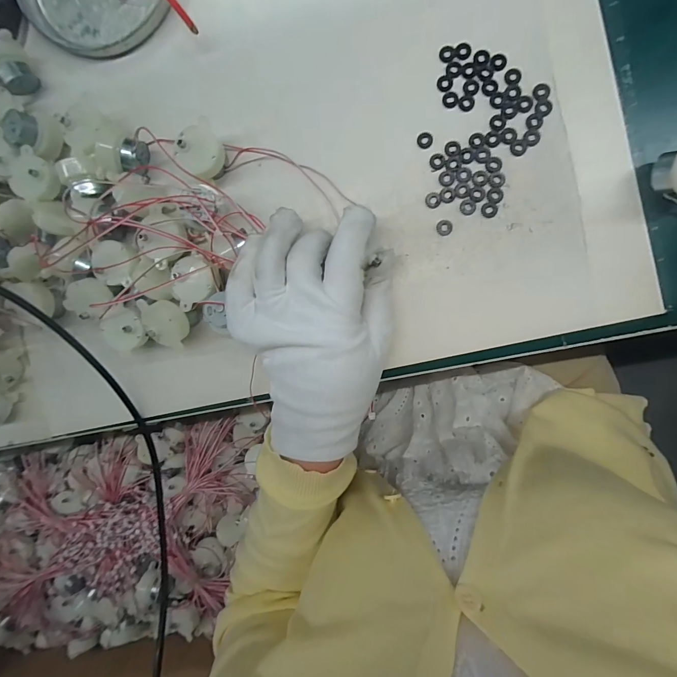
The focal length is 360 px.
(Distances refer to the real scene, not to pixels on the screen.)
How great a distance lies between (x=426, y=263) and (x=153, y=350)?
0.222 meters

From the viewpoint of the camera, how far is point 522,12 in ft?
0.715

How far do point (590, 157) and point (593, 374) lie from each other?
0.773 ft

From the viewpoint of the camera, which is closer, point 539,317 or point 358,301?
point 358,301

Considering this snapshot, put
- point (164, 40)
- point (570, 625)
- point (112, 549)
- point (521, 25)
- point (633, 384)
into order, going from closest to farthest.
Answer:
1. point (570, 625)
2. point (521, 25)
3. point (164, 40)
4. point (112, 549)
5. point (633, 384)

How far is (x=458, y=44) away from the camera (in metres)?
0.226

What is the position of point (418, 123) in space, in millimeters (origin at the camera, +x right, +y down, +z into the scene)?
(55, -150, 237)

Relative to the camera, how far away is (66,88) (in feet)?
0.871

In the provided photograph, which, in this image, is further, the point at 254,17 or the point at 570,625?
the point at 254,17

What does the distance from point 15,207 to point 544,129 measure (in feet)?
1.226

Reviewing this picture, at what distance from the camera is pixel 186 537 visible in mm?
405

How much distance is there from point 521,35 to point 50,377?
441mm

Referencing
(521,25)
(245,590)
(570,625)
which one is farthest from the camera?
(245,590)

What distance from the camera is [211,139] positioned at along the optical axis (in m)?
0.234

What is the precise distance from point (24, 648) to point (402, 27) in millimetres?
757

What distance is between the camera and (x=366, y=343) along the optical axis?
221mm

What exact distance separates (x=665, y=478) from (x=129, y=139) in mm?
531

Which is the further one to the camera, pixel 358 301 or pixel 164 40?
pixel 164 40

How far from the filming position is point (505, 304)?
24.3 cm

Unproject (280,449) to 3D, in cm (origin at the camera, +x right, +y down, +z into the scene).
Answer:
(-3.9, 7.4, 24.7)

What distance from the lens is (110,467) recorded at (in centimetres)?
41.4

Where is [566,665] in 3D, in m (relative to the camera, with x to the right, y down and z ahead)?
(0.098, 0.138, 0.160)

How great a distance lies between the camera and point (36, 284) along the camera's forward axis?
0.878 ft
